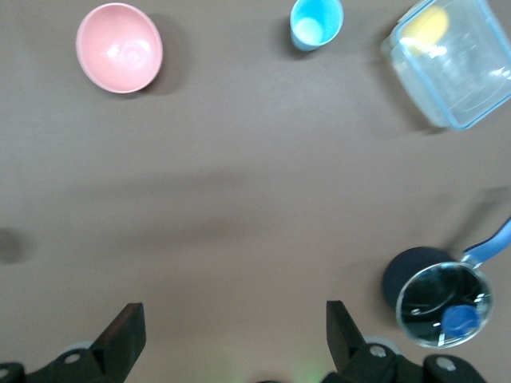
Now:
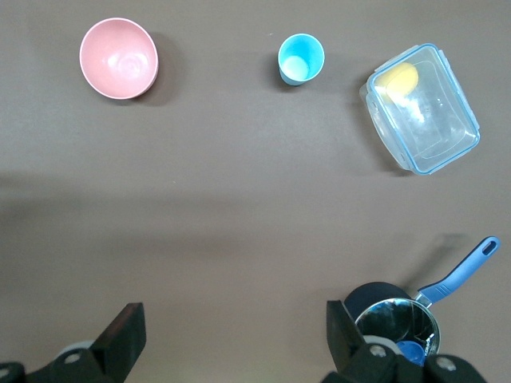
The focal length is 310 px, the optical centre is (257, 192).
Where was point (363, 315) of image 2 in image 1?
[409, 284]
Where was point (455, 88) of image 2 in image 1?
[493, 27]
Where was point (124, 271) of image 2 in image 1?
[158, 268]
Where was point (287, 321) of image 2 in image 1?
[328, 298]
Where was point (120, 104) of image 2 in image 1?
[128, 98]
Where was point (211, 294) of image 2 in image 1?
[249, 279]
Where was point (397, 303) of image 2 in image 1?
[443, 268]
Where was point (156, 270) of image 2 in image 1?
[190, 262]
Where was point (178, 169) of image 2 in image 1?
[198, 158]
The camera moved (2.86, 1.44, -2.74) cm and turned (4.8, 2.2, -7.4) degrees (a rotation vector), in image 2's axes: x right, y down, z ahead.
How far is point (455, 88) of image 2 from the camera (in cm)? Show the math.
Match in image 1: (493, 27)
Lens distortion: small
With the camera's turn undone = (493, 27) rotated by (-4.8, -2.2, 7.4) degrees = (483, 91)
Shift in x = 483 - 455 = 28 px
Pixels from centre = 483 - 257 = 226 px
Depth = (focal length * move right - pixels from centre * move ahead) / shift = (310 * 2.86 - 226 * (-2.74)) / 28 = (886.6 - (-619.24)) / 28 = 1505.84 / 28 = 53.8 cm
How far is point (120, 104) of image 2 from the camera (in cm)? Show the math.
Match in image 1: (128, 98)
Lens distortion: small
With the camera's turn undone = (128, 98) rotated by (-4.8, -2.2, 7.4) degrees = (129, 108)
Shift in x = 129 - 120 = 9 px, too small to triangulate
Depth by eye: about 59.0 cm
